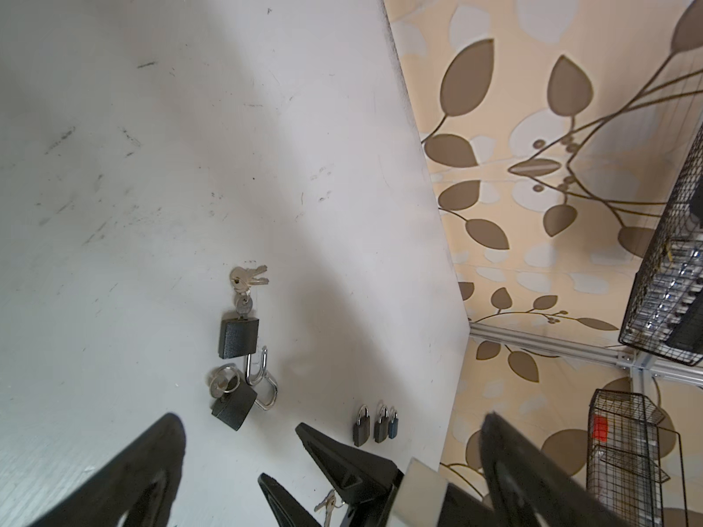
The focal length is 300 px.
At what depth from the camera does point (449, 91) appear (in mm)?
493

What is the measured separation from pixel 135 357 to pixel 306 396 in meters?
0.191

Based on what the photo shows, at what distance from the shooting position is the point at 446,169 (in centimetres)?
60.9

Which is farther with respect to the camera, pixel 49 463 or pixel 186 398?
pixel 186 398

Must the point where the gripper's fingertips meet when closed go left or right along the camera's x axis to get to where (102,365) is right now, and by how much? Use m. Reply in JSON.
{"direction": "left", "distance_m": 0.146}

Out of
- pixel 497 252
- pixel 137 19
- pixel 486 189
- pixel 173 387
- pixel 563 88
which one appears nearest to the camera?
pixel 137 19

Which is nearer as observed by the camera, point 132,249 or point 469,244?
point 132,249

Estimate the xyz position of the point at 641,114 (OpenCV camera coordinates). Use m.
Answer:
(0.393, -0.191, 0.426)

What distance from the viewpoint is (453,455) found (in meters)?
0.866

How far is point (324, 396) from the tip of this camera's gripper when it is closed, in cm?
28.6

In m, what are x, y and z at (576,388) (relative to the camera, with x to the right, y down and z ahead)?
(0.618, 0.325, 0.853)

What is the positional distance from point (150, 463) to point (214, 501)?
226mm

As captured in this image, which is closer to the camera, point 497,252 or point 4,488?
point 4,488

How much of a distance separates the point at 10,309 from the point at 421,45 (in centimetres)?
53.9

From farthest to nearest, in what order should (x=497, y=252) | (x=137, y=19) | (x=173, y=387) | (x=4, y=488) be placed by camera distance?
1. (x=497, y=252)
2. (x=173, y=387)
3. (x=137, y=19)
4. (x=4, y=488)

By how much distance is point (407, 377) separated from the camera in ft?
1.900

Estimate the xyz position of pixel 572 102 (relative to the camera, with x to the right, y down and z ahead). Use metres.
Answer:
(0.317, -0.217, 0.444)

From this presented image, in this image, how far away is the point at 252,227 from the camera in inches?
10.01

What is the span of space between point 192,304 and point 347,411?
275mm

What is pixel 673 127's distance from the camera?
1.390 ft

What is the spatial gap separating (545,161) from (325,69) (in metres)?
0.414

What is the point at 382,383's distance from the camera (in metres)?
0.487

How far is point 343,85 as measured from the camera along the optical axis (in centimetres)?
34.6

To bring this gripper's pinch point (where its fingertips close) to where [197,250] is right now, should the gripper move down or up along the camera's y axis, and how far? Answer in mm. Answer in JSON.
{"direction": "up", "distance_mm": 60}

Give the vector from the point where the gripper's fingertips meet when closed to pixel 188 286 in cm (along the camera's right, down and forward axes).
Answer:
(-11.4, -3.4, 11.6)

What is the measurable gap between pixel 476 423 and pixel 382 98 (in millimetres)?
873

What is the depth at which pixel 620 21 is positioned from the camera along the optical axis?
36.6 centimetres
